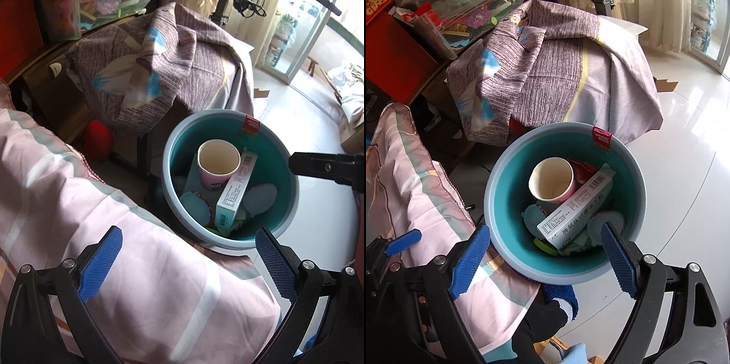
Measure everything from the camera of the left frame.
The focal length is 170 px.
[request] distance camera the purple cloth-covered seat seen at (164, 61)
[reply] 22.9 cm
[request] How far does the camera sit from the pink patterned bedsheet seen at (66, 223)?
[reply] 10.8 cm
[request] how far away is the white medicine box seen at (235, 193) from the pink paper cup seen at (217, 165)
[reply] 6.4 cm
[request] Report the depth value at the spot at pixel (299, 112).
[reply] 101.9 cm
